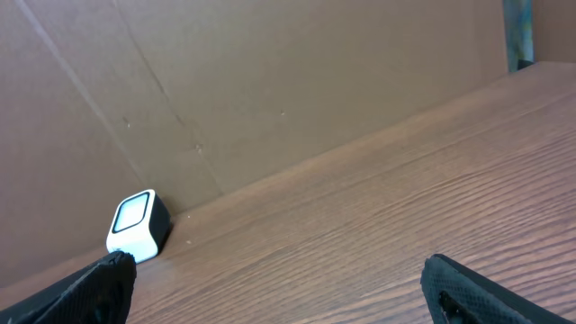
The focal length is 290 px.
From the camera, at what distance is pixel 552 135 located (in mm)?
398

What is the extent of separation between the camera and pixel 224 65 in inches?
22.28

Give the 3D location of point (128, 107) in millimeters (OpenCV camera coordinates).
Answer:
(-314, -106, 580)

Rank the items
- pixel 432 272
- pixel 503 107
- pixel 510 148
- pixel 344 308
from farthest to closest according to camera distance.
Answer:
pixel 503 107
pixel 510 148
pixel 344 308
pixel 432 272

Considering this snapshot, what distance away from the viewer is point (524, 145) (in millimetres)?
402

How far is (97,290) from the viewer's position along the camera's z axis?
0.250 feet

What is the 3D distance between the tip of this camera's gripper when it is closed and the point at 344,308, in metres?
0.239

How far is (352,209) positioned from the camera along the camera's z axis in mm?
432

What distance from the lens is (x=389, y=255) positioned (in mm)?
332

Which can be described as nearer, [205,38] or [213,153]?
[205,38]

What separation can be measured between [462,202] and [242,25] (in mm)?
464

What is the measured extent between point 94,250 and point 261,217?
17.80 inches

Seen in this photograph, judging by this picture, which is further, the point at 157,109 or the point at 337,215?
the point at 157,109

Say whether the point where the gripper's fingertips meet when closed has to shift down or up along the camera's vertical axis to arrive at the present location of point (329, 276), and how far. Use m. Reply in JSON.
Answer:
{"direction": "down", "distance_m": 0.100}

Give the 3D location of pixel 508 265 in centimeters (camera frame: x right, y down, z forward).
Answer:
(20.6, 9.7, 26.6)

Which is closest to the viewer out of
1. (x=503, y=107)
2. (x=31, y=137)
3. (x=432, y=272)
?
(x=432, y=272)

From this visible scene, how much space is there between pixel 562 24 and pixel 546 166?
37.8 cm

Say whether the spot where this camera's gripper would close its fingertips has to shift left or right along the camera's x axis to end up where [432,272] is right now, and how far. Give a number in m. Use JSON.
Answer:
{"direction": "right", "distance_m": 0.046}

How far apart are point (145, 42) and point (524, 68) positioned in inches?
30.50

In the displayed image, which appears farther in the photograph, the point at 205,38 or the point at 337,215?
the point at 205,38

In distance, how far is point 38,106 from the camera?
564 millimetres

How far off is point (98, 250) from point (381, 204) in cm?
64.0

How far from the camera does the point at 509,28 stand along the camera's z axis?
1.920ft

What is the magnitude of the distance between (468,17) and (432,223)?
0.462 m

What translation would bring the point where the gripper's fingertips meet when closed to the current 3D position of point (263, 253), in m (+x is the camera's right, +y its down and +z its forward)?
(-0.032, 0.100, 0.330)

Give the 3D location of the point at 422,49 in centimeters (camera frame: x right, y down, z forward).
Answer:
(27.7, -22.4, 58.7)

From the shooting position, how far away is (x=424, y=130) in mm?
553
